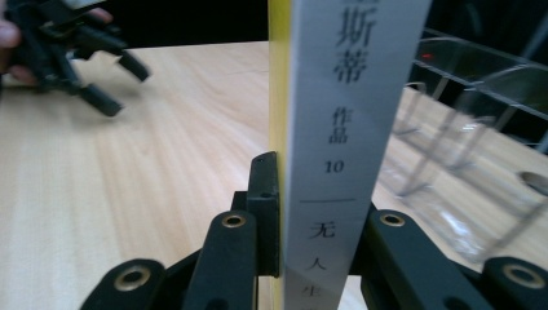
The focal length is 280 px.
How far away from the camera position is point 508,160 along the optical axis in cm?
36.1

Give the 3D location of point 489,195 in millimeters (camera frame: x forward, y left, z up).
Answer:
(300, -232, -44)

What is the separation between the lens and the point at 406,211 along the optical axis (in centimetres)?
26.8

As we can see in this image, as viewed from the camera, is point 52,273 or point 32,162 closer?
point 52,273

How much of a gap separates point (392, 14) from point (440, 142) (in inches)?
9.31

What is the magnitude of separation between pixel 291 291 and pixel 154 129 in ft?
0.951

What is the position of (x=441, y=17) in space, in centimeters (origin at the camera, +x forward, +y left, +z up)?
(134.4, -80.9, 66.3)

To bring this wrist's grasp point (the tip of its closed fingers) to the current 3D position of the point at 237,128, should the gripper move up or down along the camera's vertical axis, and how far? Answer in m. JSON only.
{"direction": "up", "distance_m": 0.039}

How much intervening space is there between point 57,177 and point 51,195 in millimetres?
22

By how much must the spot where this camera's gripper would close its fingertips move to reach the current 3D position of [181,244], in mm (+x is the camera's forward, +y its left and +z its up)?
(98, 78, -61)

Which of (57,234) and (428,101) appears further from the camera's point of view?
(428,101)

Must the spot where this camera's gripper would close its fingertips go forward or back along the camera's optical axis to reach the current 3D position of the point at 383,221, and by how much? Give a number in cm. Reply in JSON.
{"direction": "back", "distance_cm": 4.1}

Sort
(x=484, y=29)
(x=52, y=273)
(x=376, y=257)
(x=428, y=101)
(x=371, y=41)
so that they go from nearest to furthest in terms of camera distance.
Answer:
(x=371, y=41) < (x=376, y=257) < (x=52, y=273) < (x=428, y=101) < (x=484, y=29)

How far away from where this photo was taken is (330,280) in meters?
0.079

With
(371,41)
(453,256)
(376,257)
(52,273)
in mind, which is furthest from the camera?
(453,256)

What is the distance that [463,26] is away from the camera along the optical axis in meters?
1.316

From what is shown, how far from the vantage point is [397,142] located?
0.365 metres

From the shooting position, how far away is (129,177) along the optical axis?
25.8 centimetres

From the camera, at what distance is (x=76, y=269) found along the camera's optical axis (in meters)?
0.185

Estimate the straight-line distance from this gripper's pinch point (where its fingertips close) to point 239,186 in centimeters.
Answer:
16.1

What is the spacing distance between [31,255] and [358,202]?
230mm

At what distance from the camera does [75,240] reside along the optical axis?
201 millimetres

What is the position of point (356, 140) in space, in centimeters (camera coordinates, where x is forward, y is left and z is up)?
(5.4, -1.6, 0.3)

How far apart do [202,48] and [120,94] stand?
0.232 meters

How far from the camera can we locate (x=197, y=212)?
23.6cm

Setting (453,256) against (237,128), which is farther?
(237,128)

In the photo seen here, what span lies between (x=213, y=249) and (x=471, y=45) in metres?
0.370
